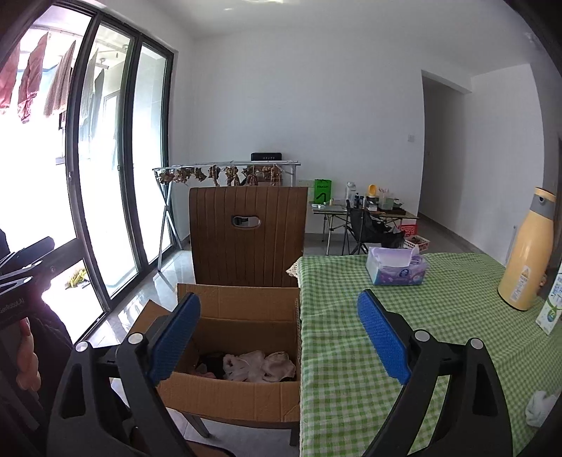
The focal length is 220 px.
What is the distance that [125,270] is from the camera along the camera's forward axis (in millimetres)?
1547

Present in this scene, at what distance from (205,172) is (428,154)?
391.3 cm

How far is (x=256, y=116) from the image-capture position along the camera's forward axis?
2184 mm

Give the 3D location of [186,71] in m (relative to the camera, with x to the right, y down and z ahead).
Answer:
(-1.116, -1.906, 1.861)

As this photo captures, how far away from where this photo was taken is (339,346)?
0.302 m

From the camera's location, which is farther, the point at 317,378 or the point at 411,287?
the point at 411,287

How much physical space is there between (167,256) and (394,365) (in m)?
2.483

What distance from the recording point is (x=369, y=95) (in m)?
2.037

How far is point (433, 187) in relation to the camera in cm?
323.2

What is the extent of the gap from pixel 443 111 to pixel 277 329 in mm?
4273

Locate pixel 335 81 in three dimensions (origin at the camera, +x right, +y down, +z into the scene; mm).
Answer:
(636, -1747, 2002)

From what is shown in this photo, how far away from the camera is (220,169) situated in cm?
194.3

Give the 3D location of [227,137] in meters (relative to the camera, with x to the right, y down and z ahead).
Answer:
(-0.604, -1.094, 2.272)

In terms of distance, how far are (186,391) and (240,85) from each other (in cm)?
266.5

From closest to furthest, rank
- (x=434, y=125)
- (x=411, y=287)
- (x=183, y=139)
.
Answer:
(x=411, y=287) < (x=183, y=139) < (x=434, y=125)

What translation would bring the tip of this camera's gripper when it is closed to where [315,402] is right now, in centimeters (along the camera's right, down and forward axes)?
(4.4, 18.1, 8.2)

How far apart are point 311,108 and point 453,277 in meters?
2.269

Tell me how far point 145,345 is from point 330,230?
2.275 metres

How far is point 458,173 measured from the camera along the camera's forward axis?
100.12 inches

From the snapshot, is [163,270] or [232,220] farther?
[163,270]

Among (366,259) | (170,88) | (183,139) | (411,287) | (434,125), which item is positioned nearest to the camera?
(411,287)

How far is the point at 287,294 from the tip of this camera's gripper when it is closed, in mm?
359

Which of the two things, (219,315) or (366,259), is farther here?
(366,259)

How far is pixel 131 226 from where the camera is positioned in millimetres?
1555

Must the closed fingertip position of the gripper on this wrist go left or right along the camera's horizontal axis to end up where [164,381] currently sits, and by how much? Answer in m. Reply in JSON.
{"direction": "left", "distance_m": 0.225}

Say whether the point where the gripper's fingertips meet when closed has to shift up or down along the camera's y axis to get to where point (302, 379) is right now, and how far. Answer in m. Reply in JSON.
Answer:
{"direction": "down", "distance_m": 0.174}

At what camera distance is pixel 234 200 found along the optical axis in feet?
2.295
